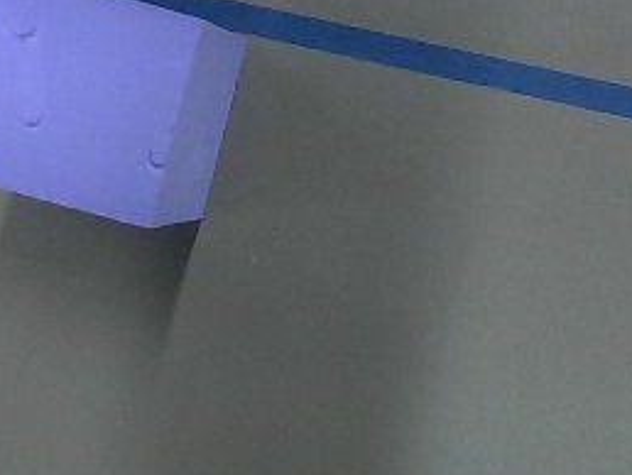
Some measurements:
> the depth at point (361, 375)? No need to be exact. Answer in a sentence.
Point (361, 375) lies at roughly 38cm from the camera.
> the depth at point (143, 373)? No need to be exact. Answer in a sentence.
Point (143, 373) lies at roughly 39cm from the camera.
> the depth at point (530, 314)? No need to be exact. Answer in a sentence.
Point (530, 314) lies at roughly 37cm from the camera.
